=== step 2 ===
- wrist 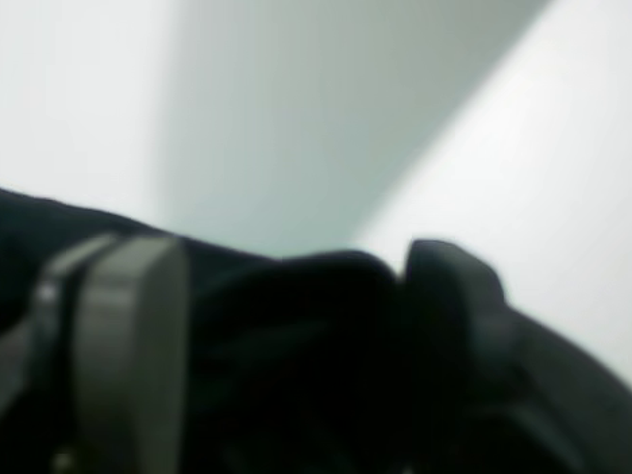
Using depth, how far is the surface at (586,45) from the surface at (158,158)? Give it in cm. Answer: From the surface at (586,45) to the surface at (158,158) it is 14.3 cm.
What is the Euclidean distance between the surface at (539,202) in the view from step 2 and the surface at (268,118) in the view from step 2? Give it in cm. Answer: The 3D distance between the surface at (539,202) in the view from step 2 and the surface at (268,118) in the view from step 2 comes to 8.9 cm.
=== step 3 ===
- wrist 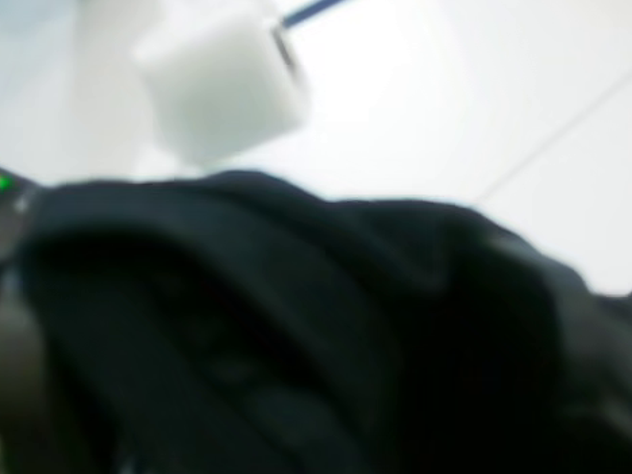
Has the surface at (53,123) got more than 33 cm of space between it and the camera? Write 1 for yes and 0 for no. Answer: 1
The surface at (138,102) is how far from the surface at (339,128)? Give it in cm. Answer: Taking depth into account, the surface at (339,128) and the surface at (138,102) are 12.5 cm apart.
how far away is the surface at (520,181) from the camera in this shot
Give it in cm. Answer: From where the picture was taken, the surface at (520,181) is about 27.4 cm away.
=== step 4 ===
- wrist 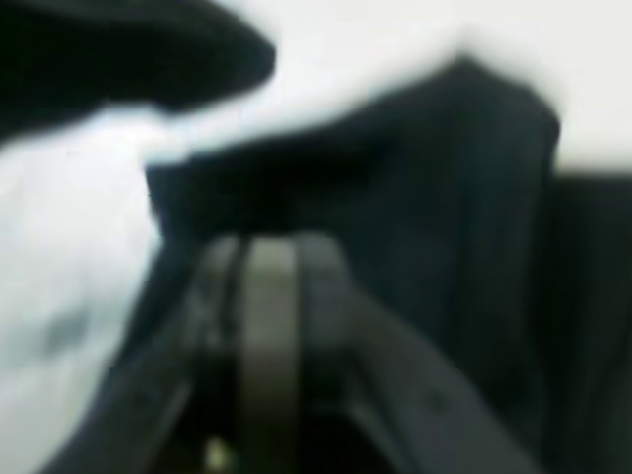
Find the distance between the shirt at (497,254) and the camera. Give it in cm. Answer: Looking through the camera, the shirt at (497,254) is about 26.0 cm away.
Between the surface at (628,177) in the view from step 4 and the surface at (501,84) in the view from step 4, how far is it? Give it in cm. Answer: The estimated distance from the surface at (628,177) in the view from step 4 to the surface at (501,84) in the view from step 4 is 6.1 cm.
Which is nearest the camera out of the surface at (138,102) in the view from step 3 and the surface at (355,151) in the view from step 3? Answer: Between the surface at (138,102) in the view from step 3 and the surface at (355,151) in the view from step 3, the one closer to the camera is the surface at (355,151) in the view from step 3.
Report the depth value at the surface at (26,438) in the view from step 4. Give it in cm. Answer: The surface at (26,438) in the view from step 4 is at a depth of 31.6 cm.
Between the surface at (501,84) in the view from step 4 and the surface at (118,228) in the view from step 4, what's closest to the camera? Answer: Of the surface at (501,84) in the view from step 4 and the surface at (118,228) in the view from step 4, the one in front from the camera's view is the surface at (501,84) in the view from step 4.
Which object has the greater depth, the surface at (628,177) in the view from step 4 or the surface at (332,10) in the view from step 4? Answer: Of the two, the surface at (628,177) in the view from step 4 and the surface at (332,10) in the view from step 4, the farther is the surface at (332,10) in the view from step 4.
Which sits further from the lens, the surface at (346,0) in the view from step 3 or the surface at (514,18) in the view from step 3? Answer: Between the surface at (514,18) in the view from step 3 and the surface at (346,0) in the view from step 3, the more distant from the lens is the surface at (346,0) in the view from step 3.
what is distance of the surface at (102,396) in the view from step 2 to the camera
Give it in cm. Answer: The surface at (102,396) in the view from step 2 is at a depth of 8.4 cm.
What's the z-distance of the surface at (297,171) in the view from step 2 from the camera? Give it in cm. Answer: From the lens, the surface at (297,171) in the view from step 2 is about 23.7 cm away.
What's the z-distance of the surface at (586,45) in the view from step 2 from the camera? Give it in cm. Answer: The estimated depth of the surface at (586,45) in the view from step 2 from the camera is 25.4 cm.
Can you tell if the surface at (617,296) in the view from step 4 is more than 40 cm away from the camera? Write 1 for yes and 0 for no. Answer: 0
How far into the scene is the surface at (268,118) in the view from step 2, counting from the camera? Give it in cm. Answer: The range from the camera to the surface at (268,118) in the view from step 2 is 24.1 cm.
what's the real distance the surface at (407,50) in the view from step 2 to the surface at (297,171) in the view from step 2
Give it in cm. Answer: A string stretched from the surface at (407,50) in the view from step 2 to the surface at (297,171) in the view from step 2 would measure 5.4 cm.
